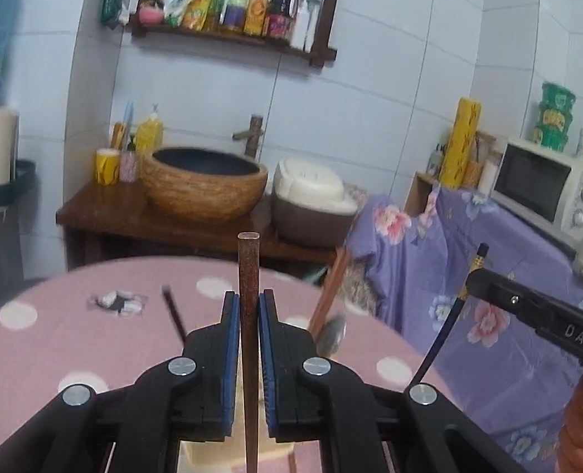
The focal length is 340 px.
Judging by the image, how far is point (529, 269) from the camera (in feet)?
2.62

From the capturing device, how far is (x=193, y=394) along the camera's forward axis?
0.07 metres

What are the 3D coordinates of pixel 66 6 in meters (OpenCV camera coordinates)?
(-0.560, -0.590, 0.582)

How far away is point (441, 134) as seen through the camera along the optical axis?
1392 millimetres

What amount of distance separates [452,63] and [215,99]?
1045 millimetres

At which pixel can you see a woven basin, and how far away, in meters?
(203, 185), 0.843 meters

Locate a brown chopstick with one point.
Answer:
(249, 374)

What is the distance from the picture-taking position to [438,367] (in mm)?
961

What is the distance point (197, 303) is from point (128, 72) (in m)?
0.93

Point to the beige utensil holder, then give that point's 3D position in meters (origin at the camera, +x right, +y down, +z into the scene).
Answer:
[214,453], at (-0.073, 0.234, 0.305)

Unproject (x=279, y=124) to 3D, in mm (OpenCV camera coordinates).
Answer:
(-40, -423, 1243)

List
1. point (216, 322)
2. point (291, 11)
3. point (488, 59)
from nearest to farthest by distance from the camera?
point (216, 322) → point (291, 11) → point (488, 59)

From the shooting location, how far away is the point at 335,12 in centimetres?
108.9

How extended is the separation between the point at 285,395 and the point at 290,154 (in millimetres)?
1278

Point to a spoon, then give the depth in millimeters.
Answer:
[332, 332], 344 millimeters

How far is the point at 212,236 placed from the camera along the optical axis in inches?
34.28

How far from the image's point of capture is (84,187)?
0.95 m

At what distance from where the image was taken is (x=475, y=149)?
47.83 inches

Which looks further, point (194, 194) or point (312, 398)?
point (194, 194)

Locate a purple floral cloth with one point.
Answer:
(526, 262)

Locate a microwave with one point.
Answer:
(549, 185)

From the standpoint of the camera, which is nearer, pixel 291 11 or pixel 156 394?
pixel 156 394

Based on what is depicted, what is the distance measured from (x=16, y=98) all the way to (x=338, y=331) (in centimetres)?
96.6
